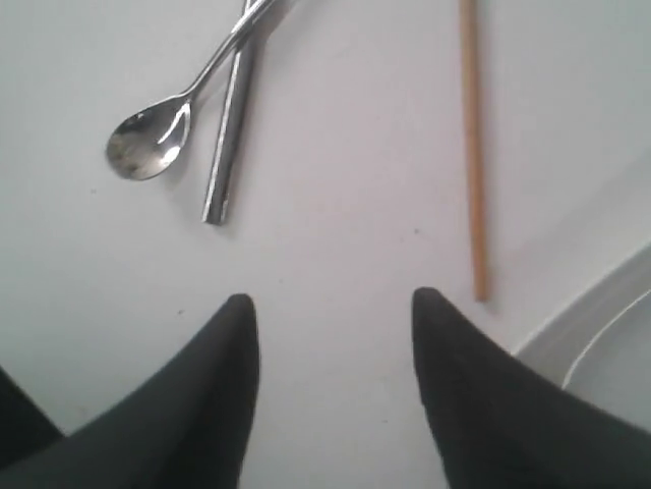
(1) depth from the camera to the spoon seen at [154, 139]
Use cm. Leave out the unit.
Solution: 24.7
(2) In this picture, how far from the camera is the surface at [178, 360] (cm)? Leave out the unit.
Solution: 9.8
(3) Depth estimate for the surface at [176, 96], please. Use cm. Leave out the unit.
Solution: 24.7
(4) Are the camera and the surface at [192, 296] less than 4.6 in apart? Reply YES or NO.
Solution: NO
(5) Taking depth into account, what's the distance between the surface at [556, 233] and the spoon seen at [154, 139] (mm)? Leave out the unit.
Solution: 195
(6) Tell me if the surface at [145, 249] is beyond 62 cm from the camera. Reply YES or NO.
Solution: NO
